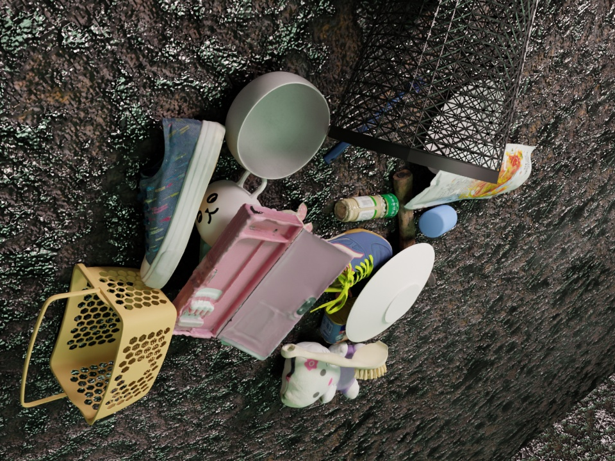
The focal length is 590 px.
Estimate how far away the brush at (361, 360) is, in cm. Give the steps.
Edge pixels: (281, 354), (388, 351)
Real size across the view ≈ 19.1 cm
Size in the image = √((388 − 281)² + (354 − 351)²) = 107 px
Distance = focal length × real size ÷ size in the image = 590 × 19.1 ÷ 107 = 105.3 cm
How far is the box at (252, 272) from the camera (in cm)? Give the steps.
Edge pixels: (305, 205), (193, 336)
Real size across the view ≈ 23.5 cm
Size in the image = √((305 − 193)² + (336 − 205)²) = 172 px
Distance = focal length × real size ÷ size in the image = 590 × 23.5 ÷ 172 = 80.6 cm
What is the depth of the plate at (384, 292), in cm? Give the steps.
Edge pixels: (432, 246), (347, 339)
Real size across the view ≈ 23.1 cm
Size in the image = √((432 − 347)² + (339 − 246)²) = 126 px
Distance = focal length × real size ÷ size in the image = 590 × 23.1 ÷ 126 = 108.2 cm
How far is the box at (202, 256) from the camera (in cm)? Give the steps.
Edge pixels: (199, 249), (228, 344)
Real size across the view ≈ 15.0 cm
Size in the image = √((228 − 199)² + (344 − 249)²) = 99 px
Distance = focal length × real size ÷ size in the image = 590 × 15.0 ÷ 99 = 89.4 cm
